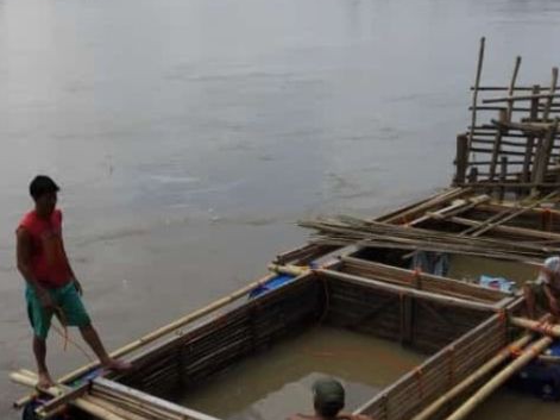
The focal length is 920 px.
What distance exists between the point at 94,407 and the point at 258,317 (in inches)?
75.5

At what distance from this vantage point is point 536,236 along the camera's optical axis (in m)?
8.59

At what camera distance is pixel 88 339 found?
5.71 m

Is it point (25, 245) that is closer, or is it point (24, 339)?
point (25, 245)

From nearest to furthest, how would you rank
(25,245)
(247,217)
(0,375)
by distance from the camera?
(25,245) < (0,375) < (247,217)

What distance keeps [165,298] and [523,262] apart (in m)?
3.17

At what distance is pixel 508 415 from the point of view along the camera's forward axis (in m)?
6.15

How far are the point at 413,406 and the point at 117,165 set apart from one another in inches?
347

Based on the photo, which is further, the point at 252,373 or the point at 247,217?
the point at 247,217

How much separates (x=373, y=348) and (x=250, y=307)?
1.07 meters

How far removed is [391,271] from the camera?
7.43 metres

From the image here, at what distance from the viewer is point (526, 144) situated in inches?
413

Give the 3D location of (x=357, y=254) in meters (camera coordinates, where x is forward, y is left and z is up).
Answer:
(8.23, -0.68, -0.39)

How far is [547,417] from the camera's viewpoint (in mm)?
6134

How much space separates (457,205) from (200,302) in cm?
293

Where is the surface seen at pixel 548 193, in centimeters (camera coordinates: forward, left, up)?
(1027, -289, 18)

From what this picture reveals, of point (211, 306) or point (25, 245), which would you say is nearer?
point (25, 245)

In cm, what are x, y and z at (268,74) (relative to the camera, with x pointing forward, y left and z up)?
(2219, 30, 326)

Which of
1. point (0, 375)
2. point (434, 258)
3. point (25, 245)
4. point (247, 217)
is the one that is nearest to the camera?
point (25, 245)

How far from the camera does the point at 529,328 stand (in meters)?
6.50

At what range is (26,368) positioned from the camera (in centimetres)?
694

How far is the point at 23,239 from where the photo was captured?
18.1 feet

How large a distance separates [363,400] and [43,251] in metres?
2.46
